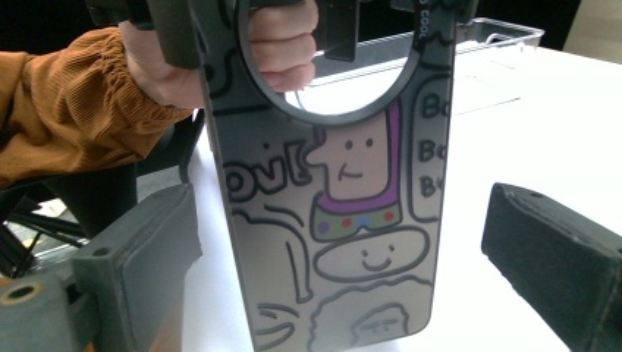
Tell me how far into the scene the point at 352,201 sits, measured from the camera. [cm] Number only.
11.5
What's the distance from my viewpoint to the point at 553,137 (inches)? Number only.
11.7
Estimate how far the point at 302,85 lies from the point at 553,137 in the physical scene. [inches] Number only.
9.8
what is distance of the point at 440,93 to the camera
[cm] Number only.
9.1
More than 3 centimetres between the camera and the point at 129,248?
Yes
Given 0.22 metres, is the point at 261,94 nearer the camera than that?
Yes
